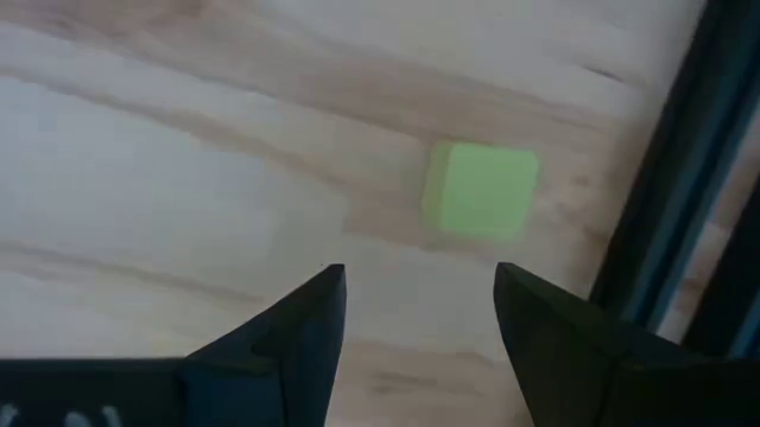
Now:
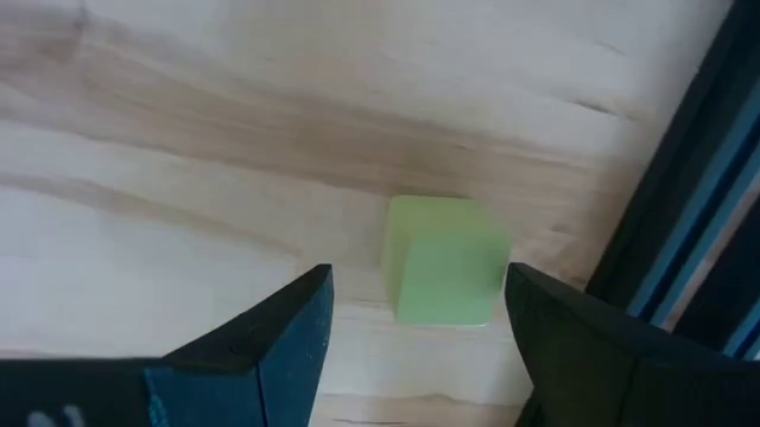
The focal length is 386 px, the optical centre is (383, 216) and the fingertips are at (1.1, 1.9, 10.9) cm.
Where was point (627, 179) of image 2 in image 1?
[638, 141]
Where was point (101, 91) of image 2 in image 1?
[216, 42]
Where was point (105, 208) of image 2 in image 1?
[204, 137]
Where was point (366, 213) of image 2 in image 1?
[412, 155]
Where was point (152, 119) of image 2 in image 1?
[254, 67]
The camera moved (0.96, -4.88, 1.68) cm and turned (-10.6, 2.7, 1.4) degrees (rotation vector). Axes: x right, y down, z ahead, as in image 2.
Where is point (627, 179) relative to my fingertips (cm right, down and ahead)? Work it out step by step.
In image 1: (638, 141)
Lens distortion: small
With the camera's turn undone = (638, 141) rotated by (10.6, -2.7, -1.4) degrees = (623, 60)
Parallax in y = 60 - 179 = -119 px
Pixels from centre = 60 - 216 = -156 px
Depth = (focal length * move down - pixels from centre * move ahead) / parallax = (386 * (-4.88) - (-156) * 1.68) / (-119) = (-1883.68 - (-262.08)) / (-119) = -1621.6 / (-119) = 13.6 cm
Right of the camera = (x - centre x) * depth / focal length = (627 - 383) * 13.6 / 386 = 8.6 cm
Down from the camera = (y - centre y) * depth / focal length = (179 - 216) * 13.6 / 386 = -1.3 cm
From the fingertips = (right, down, depth) - fingertips = (8.6, -1.3, 13.6) - (1.1, 1.9, 10.9) = (7.5, -3.2, 2.7) cm
If I closed now, would that point be between the fingertips? no
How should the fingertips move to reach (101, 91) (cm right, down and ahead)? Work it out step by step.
In image 1: (216, 42)
Lens distortion: small
With the camera's turn undone = (216, 42) rotated by (10.6, -2.7, -1.4) degrees = (168, -53)
Parallax in y = -53 - 91 = -144 px
Pixels from centre = -53 - 216 = -269 px
Depth = (focal length * move down - pixels from centre * move ahead) / parallax = (386 * (-4.88) - (-269) * 1.68) / (-144) = (-1883.68 - (-451.92)) / (-144) = -1431.76 / (-144) = 9.9 cm
Right of the camera ≈ -7.4 cm
Down from the camera ≈ -3.3 cm
From the fingertips = (right, down, depth) - fingertips = (-7.4, -3.3, 9.9) - (1.1, 1.9, 10.9) = (-8.5, -5.2, -1.0) cm
If I closed now, would that point be between the fingertips? no
